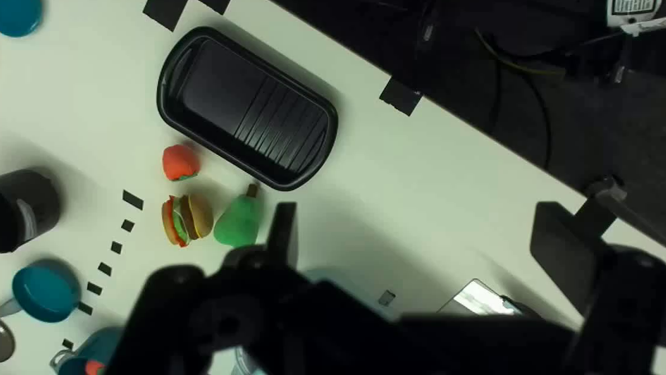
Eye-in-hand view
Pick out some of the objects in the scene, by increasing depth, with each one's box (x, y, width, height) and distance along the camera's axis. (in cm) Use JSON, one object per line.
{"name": "green toy pear", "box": [214, 184, 47, 64], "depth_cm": 64.2}
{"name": "black rectangular tray", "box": [157, 27, 180, 164], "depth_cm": 64.6}
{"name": "red toy tomato", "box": [162, 145, 38, 36], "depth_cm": 64.7}
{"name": "toy hamburger", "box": [162, 193, 52, 54], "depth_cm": 65.8}
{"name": "blue toy pan", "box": [12, 261, 68, 61], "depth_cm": 80.1}

